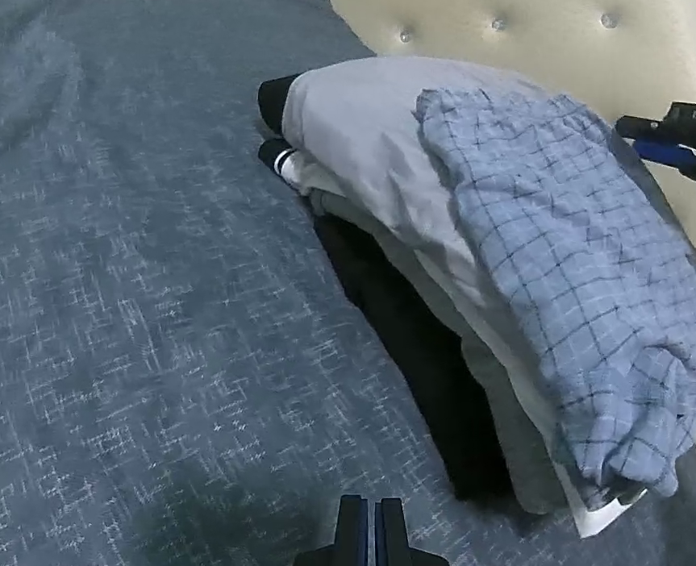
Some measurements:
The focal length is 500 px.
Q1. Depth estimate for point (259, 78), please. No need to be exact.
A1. Maybe 488 mm.

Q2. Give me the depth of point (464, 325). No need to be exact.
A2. About 261 mm.

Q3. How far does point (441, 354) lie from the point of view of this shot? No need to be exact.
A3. I'd say 313 mm.

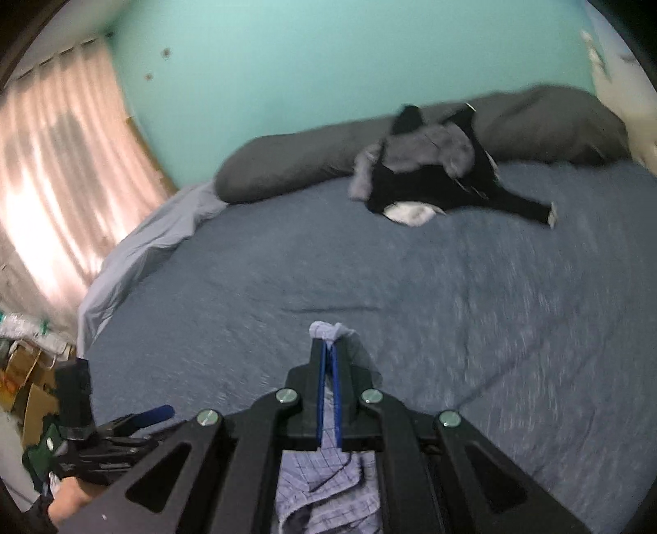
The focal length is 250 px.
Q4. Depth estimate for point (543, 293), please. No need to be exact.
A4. Maybe 273 mm.

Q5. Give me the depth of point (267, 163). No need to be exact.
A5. About 958 mm.

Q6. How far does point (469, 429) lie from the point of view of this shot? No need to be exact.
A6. I'd say 59 mm.

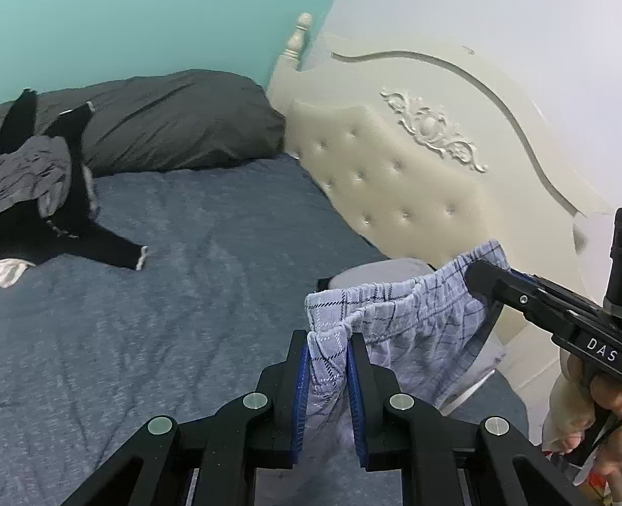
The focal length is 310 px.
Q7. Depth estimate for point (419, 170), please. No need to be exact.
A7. Maybe 795 mm.

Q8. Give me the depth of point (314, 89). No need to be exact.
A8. About 1037 mm.

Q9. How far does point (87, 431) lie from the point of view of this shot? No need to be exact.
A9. I'd say 330 mm.

